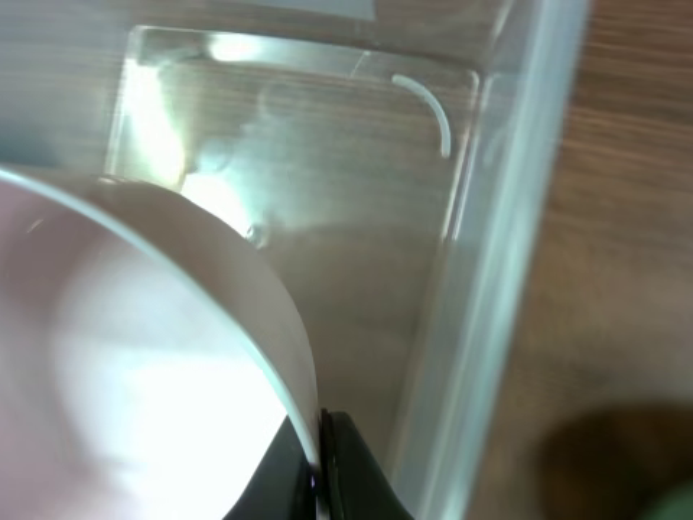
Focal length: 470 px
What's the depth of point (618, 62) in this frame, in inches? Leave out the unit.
7.3
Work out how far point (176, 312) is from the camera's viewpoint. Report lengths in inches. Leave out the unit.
5.1
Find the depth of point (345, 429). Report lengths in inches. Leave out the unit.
3.2
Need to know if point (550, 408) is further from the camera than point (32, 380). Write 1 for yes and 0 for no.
1
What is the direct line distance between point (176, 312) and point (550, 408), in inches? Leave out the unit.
6.1
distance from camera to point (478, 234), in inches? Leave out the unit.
7.8
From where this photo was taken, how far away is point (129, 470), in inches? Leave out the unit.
5.7
